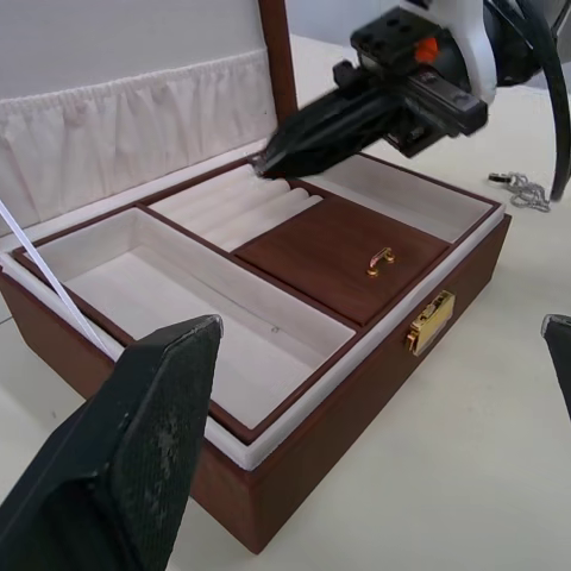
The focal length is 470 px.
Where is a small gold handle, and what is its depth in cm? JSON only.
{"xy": [386, 255], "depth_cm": 23.0}
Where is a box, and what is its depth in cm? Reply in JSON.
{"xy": [336, 274], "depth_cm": 22.2}
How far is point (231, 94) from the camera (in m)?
0.318
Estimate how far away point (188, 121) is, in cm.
29.8
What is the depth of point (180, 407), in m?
0.077
